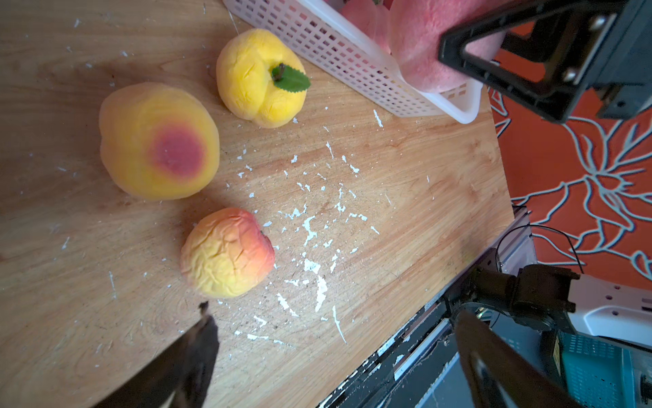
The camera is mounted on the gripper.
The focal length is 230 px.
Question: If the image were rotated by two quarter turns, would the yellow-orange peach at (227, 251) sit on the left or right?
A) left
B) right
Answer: B

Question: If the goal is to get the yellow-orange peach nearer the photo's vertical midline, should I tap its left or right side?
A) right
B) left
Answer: B

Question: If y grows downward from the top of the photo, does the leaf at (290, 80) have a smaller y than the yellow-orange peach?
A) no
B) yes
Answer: B

